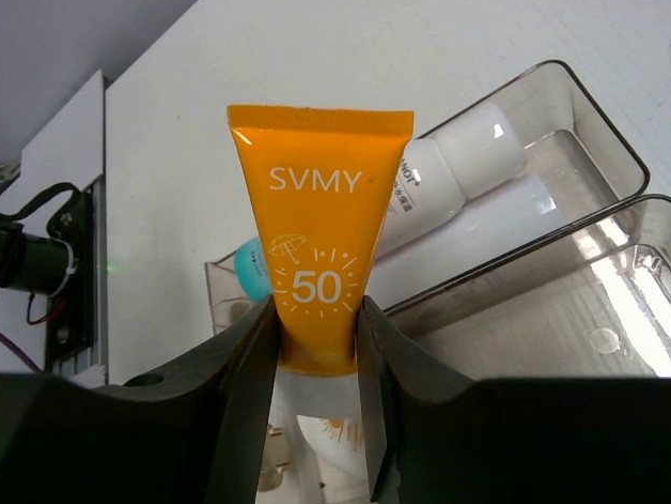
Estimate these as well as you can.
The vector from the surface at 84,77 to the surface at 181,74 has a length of 9.1 in.
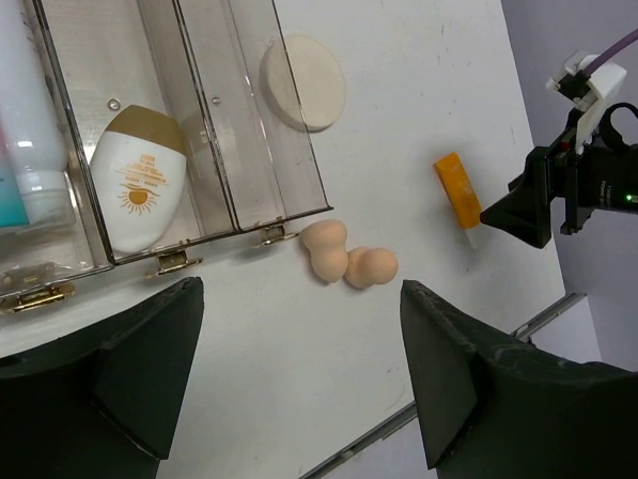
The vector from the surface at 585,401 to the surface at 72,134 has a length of 10.1 in.
